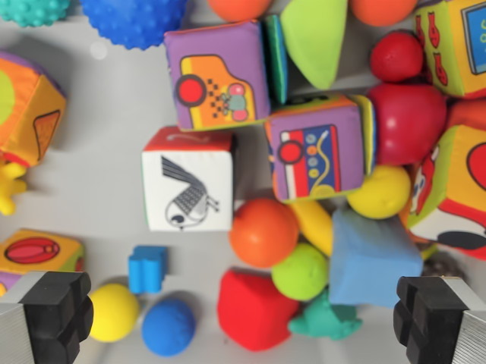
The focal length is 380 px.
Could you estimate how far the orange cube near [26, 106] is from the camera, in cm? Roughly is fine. 33
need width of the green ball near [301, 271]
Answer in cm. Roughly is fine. 6
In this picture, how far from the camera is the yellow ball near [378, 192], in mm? 366
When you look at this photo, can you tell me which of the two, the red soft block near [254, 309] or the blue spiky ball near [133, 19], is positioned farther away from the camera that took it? red soft block
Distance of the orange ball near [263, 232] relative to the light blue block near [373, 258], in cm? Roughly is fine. 10
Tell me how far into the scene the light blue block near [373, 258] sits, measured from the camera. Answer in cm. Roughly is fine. 35
